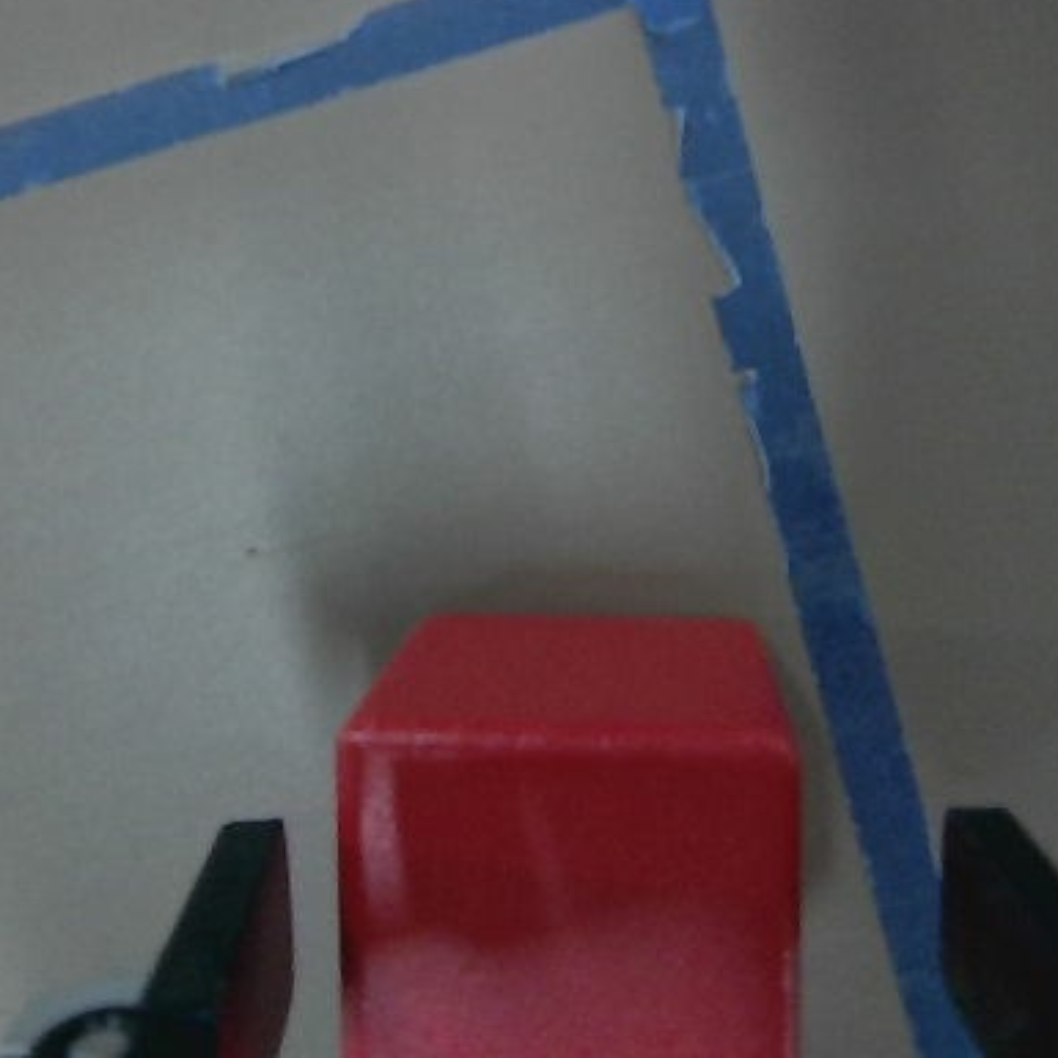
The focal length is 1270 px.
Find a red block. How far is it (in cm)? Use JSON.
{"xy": [572, 795], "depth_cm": 13.2}
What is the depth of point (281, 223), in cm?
18.2
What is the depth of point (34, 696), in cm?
19.2
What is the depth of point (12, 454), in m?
0.189
